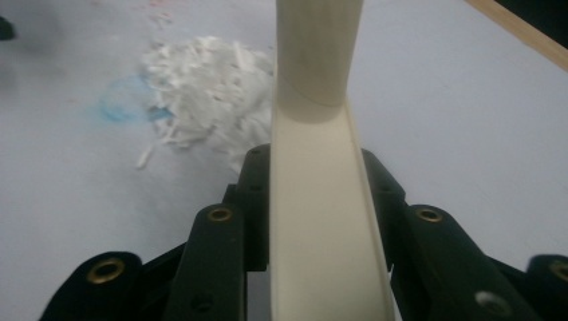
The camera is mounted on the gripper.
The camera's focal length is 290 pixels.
How much greater is the camera distance to the shreds @ (206, 86) than to the spot at pixel (464, 280) (centimetres)? Roughly is fine. 16
What's the camera depth reading for the spot at pixel (210, 94) (centimetres)? Roughly is fine. 21
depth of the spot at pixel (204, 250)
Use centimetres. Roughly is fine. 6
i need the depth for the spot at pixel (217, 15)
Use centimetres. Roughly is fine. 26
How far into the scene is the spot at pixel (306, 103), counting from the camera (centimetres)? Roughly is fine. 10
What is the distance between the camera and the spot at pixel (182, 84) (centimetres)? Roughly is fine. 21
What's the distance from my viewpoint to the spot at pixel (482, 79) (centimetres)? Roughly is fine. 28
Report the point-to-point distance between the spot at pixel (306, 103) and the spot at pixel (217, 15). Use centimetres. Roughly is fine. 21
